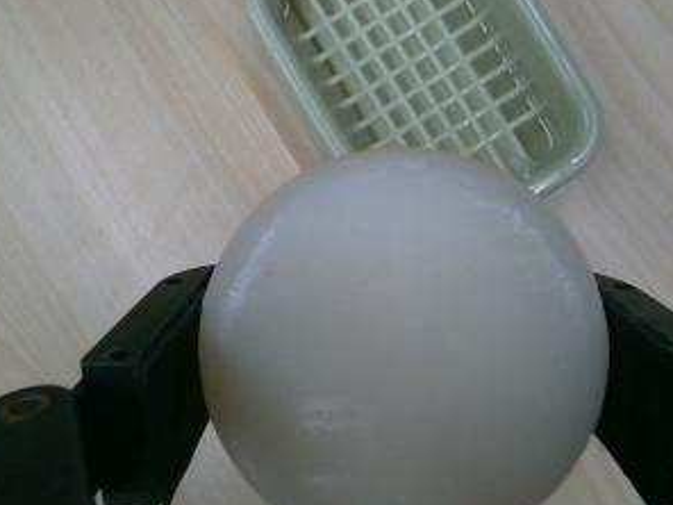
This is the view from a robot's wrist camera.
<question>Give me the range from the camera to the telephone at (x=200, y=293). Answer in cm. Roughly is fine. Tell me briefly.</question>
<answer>I don't see the telephone anywhere in the frame.</answer>
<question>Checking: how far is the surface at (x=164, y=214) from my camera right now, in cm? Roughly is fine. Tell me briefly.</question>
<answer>Close to 20 centimetres.</answer>
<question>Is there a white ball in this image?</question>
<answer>yes</answer>
